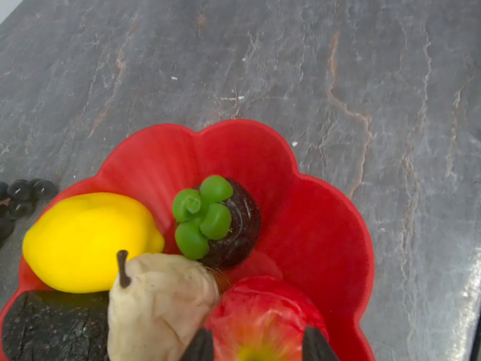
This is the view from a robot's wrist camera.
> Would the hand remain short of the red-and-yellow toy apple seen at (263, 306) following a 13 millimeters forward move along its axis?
yes
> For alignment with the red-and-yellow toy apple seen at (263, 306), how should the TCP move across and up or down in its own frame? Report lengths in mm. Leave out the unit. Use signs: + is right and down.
+2, +22
